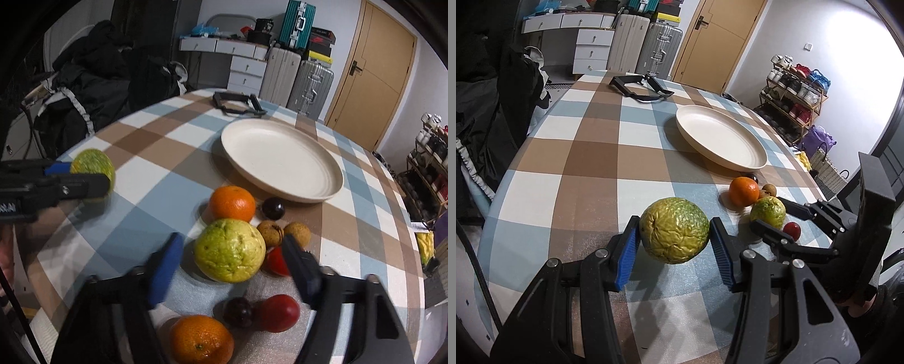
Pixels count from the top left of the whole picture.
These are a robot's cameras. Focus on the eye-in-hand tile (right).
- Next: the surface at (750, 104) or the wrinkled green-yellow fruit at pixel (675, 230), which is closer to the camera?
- the wrinkled green-yellow fruit at pixel (675, 230)
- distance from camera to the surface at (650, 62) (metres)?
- 1.428 m
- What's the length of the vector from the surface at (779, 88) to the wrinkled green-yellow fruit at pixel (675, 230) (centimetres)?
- 207.8 cm
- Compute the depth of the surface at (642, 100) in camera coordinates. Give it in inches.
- 13.6 in
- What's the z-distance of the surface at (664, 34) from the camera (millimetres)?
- 1228 mm
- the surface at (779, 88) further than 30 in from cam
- yes
